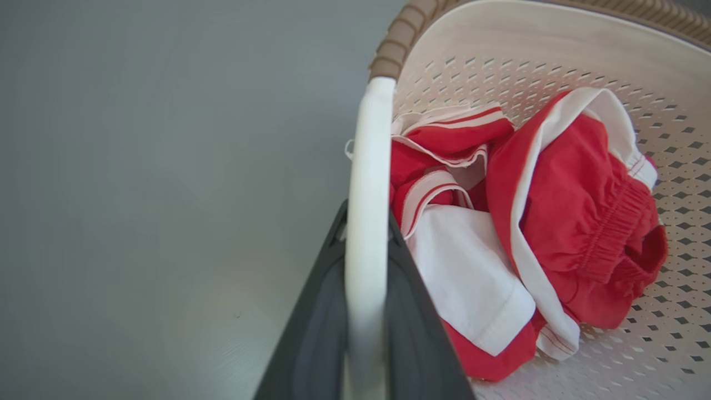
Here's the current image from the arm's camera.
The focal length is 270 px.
The z-distance from the camera to the spot at (148, 95) is 22.6 cm.
The Euclidean distance from the spot at (156, 17) to the spot at (626, 265) measures 41.0 cm.
In the comparison between the spot at (218, 131) and the spot at (626, 265), the closer to the camera is the spot at (626, 265).
In this photo, of the spot at (644, 357) and the spot at (156, 17), the one closer to the camera is the spot at (644, 357).
By my estimate, the spot at (183, 74) is 23.0 cm from the camera.
Measured in 3D, the distance from the spot at (192, 349) to the spot at (148, 95) is 21.9 cm.
The camera's distance to the spot at (192, 349) comes out to 22.2 cm.
